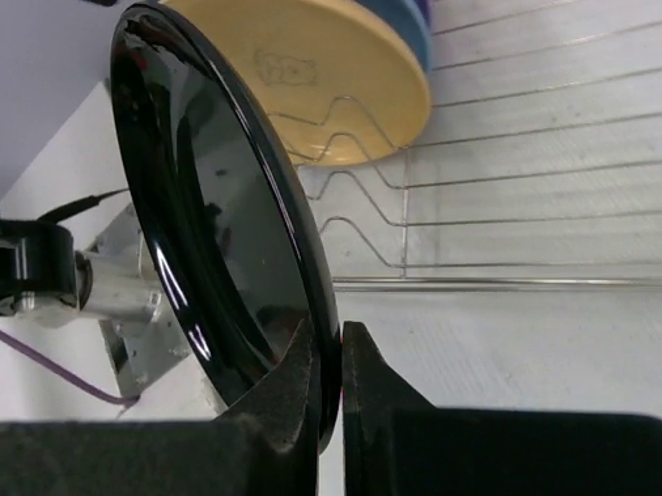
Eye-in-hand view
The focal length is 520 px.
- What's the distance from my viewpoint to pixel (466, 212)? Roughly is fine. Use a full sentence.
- Pixel (466, 212) has a depth from the camera of 38 cm.
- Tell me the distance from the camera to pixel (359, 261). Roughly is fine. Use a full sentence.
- Measured from the camera, pixel (359, 261) is 42 cm away.
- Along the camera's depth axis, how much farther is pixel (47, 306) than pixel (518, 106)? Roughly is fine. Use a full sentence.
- Seen from the camera, pixel (47, 306) lies further off than pixel (518, 106) by about 7 cm.
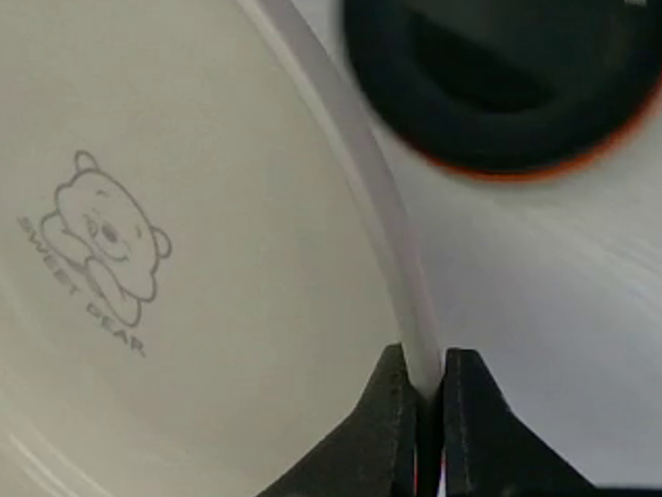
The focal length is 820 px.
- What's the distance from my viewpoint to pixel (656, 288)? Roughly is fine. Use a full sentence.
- Pixel (656, 288) has a depth from the camera of 34 cm.
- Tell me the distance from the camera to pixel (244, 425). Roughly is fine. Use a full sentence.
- Measured from the camera, pixel (244, 425) is 19 cm away.
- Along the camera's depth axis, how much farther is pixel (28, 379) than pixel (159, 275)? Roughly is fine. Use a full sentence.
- Seen from the camera, pixel (28, 379) lies further off than pixel (159, 275) by about 4 cm.
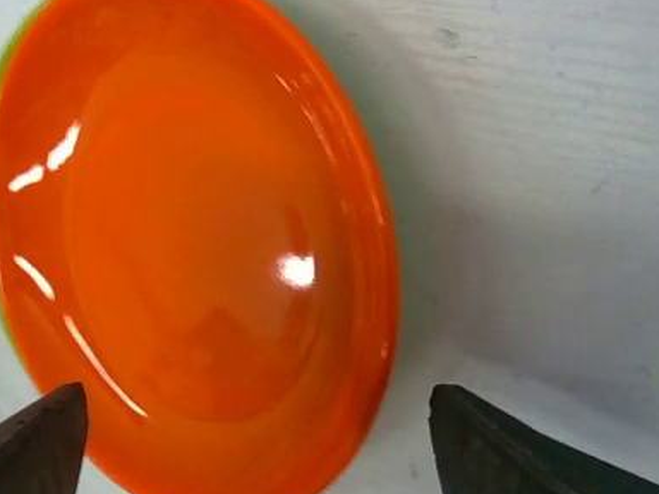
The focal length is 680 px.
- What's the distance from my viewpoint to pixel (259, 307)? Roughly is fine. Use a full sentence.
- Pixel (259, 307) has a depth from the camera of 18 cm.
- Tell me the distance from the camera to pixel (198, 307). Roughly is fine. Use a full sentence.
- Measured from the camera, pixel (198, 307) is 19 cm away.
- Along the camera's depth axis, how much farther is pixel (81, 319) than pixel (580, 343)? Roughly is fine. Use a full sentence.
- Seen from the camera, pixel (81, 319) lies further off than pixel (580, 343) by about 6 cm.
